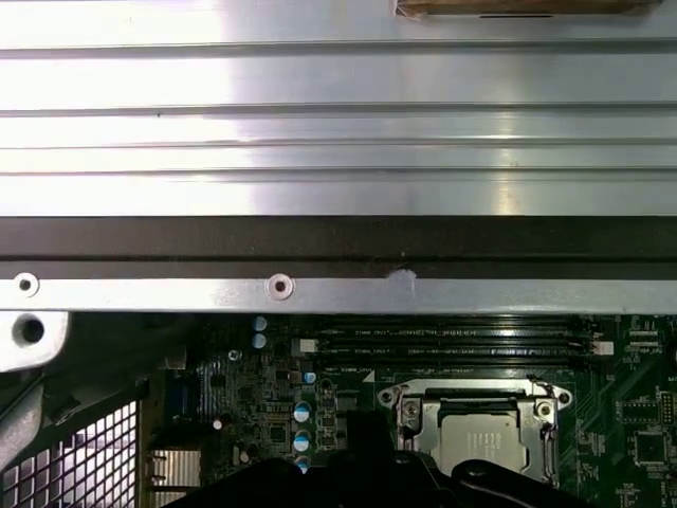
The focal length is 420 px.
The 3D distance between pixel [380, 55] and the case wall near [339, 243] comes to 21.7 cm.
As for the case wall near [339, 243] and pixel [300, 326], the farther away is pixel [300, 326].
Going straight from pixel [449, 303] to pixel [536, 183] covers 20.5 cm.
The distance between the camera and pixel [331, 284] comes out to 7.9 cm.
The photo places pixel [449, 303] at a depth of 7.8 cm.
